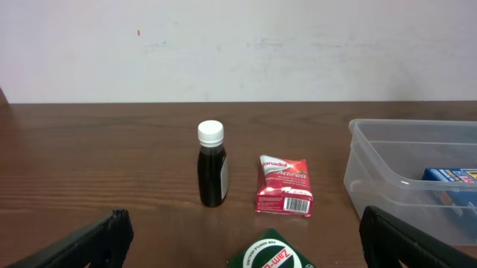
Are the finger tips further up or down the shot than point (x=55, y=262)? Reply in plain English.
The finger tips are further up in the shot.
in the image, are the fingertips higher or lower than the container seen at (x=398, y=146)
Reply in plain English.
The fingertips are lower in the image.
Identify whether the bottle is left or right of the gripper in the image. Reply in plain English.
Left, I think.
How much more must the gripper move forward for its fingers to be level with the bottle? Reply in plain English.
Approx. 173 millimeters.
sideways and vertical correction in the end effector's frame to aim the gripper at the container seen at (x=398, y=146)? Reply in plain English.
The alignment correction needed for the container seen at (x=398, y=146) in gripper coordinates is 203 millimeters right and 77 millimeters down.
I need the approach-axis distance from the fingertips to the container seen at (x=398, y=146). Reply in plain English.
I'd say 200 millimeters.
